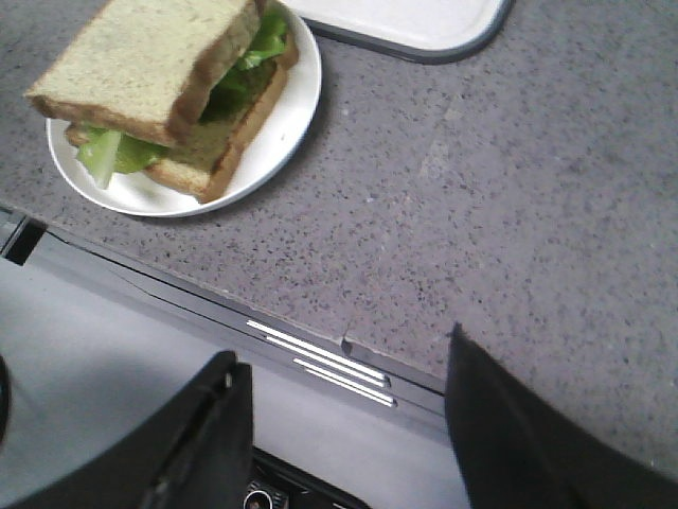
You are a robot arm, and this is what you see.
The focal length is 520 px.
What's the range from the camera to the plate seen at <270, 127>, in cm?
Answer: 34.2
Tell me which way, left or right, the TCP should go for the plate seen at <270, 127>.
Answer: left
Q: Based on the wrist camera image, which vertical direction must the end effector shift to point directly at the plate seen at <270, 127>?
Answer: up
